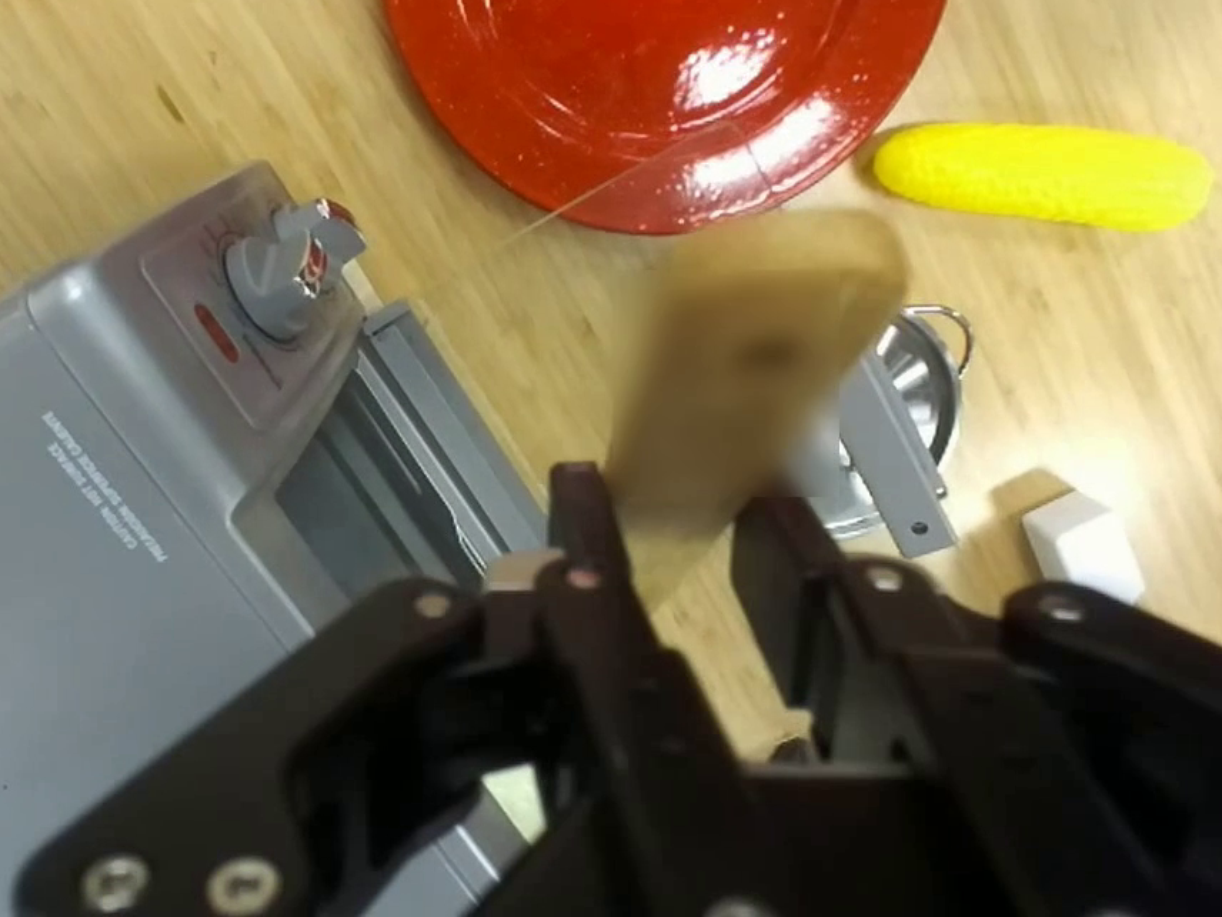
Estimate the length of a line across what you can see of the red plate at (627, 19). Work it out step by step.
Real size ≈ 23.6 cm
Edge pixels: (404, 61), (920, 61)
Apparent size = 920 − 404 = 516 px
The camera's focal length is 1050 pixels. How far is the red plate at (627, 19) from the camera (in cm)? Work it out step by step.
Depth = focal length × real size ÷ apparent size = 1050 × 23.6 ÷ 516 = 48.0 cm
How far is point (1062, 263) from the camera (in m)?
0.536
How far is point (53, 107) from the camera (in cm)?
49.0
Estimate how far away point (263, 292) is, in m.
0.326
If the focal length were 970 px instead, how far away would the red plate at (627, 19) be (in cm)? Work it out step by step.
Depth = focal length × real size ÷ apparent size = 970 × 23.6 ÷ 516 = 44.4 cm
